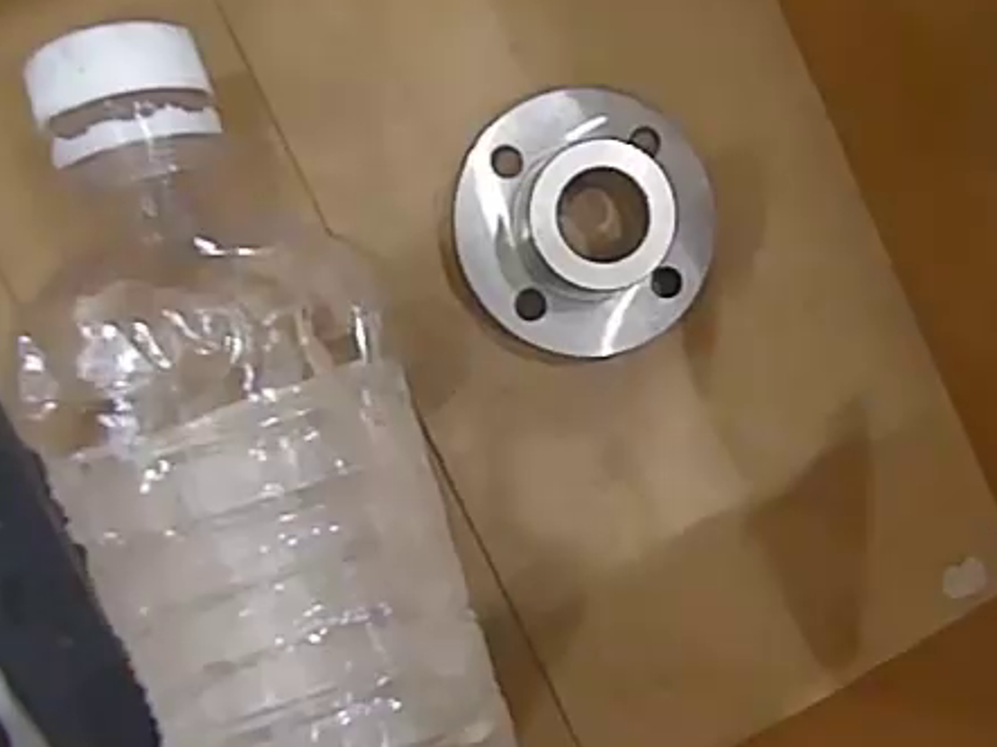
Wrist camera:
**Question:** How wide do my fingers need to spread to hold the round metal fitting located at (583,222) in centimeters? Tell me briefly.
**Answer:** About 5.7 centimeters.

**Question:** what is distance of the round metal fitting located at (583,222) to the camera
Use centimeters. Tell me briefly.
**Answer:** 23.8 centimeters from the camera.

